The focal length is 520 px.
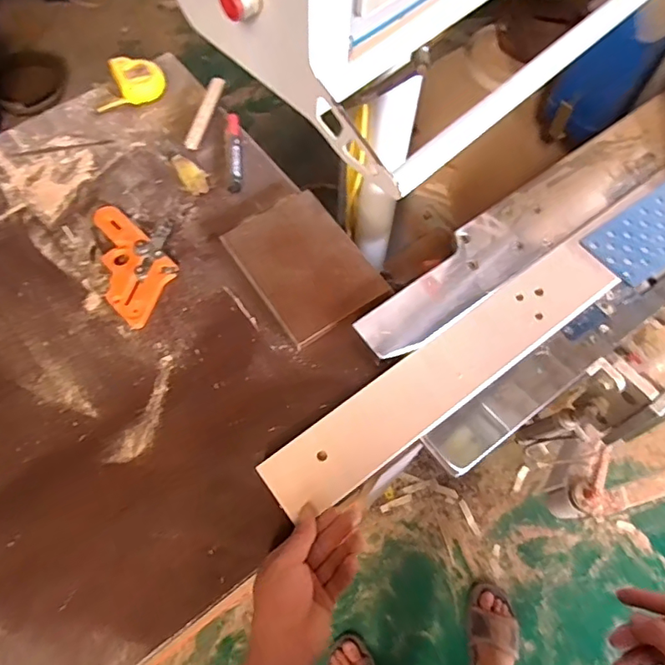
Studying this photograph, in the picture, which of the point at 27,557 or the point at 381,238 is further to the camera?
the point at 381,238

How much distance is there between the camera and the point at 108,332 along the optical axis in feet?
2.095

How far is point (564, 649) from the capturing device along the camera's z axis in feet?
4.071

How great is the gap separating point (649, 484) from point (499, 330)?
0.563 m

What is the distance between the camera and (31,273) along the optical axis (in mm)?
674

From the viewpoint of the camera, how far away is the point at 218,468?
22.73 inches

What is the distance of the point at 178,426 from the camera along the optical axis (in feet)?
1.953

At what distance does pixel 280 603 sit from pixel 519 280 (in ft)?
1.478

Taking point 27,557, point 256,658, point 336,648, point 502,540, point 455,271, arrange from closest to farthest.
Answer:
point 256,658
point 27,557
point 455,271
point 336,648
point 502,540

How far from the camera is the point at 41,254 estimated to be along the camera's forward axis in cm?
68.6

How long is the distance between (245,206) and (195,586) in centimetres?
47.8

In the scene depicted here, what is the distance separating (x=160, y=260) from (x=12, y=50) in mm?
1957

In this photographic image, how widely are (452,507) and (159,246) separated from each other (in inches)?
41.23

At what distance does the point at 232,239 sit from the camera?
0.684m

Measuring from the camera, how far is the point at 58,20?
6.750ft

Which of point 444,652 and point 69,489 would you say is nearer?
point 69,489

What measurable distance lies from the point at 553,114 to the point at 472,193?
206mm

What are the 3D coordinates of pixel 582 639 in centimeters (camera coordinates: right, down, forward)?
(59.5, 73.1, 124.7)

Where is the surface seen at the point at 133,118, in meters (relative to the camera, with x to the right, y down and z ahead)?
(-0.304, -0.327, 0.786)

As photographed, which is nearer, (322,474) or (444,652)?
(322,474)

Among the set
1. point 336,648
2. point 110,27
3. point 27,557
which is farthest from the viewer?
point 110,27

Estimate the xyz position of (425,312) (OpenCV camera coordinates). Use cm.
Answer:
(10.9, -2.3, 61.4)

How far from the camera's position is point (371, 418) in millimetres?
573
